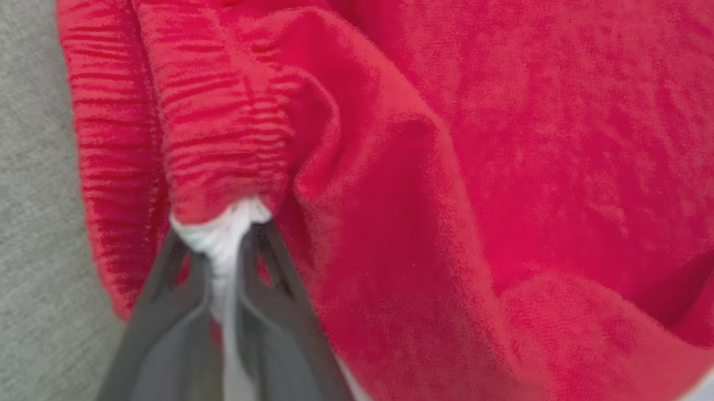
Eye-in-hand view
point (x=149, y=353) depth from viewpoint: 6.5 centimeters
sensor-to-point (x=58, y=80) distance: 12.4 centimeters
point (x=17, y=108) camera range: 11.9 centimeters
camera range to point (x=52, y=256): 11.0 centimeters
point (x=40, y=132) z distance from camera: 11.8 centimeters
